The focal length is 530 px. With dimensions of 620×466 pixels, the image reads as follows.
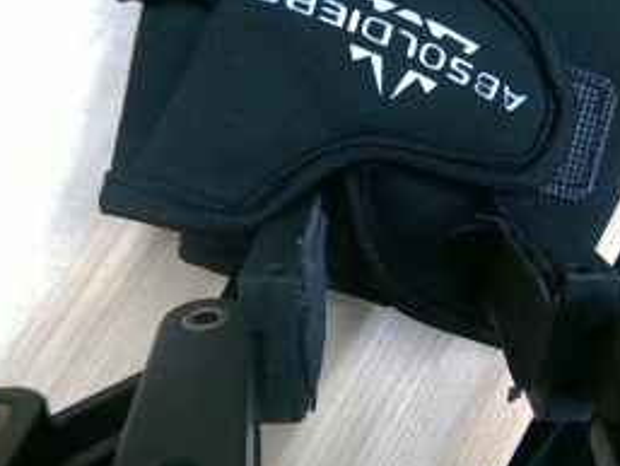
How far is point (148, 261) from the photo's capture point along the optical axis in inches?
4.35

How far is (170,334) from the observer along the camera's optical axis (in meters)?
0.07

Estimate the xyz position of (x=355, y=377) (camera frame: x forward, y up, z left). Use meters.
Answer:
(0.122, -0.034, -0.011)

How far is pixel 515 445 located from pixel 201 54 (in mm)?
121

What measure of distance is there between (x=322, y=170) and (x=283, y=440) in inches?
2.57

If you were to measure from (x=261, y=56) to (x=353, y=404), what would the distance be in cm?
7.9

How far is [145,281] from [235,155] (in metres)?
0.04

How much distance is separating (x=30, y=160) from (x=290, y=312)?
63mm

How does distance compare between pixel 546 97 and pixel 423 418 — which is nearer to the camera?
pixel 546 97

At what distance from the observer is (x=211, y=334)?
0.07 metres

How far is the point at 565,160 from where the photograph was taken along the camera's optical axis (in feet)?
0.32

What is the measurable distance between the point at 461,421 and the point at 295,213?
0.08 m

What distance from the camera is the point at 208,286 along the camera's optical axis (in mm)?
113

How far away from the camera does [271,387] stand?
0.259 ft

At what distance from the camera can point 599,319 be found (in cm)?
7.2

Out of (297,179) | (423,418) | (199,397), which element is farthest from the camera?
(423,418)

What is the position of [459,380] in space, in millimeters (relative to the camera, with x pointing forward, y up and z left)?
(129, -38, -38)

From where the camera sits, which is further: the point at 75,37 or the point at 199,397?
the point at 75,37

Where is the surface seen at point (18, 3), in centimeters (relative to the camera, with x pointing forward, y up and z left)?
(10.4, 4.2, 5.3)

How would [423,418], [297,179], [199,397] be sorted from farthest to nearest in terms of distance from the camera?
[423,418]
[297,179]
[199,397]

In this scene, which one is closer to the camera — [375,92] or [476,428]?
[375,92]

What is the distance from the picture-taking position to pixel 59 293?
4.20 inches

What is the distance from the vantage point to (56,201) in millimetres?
106
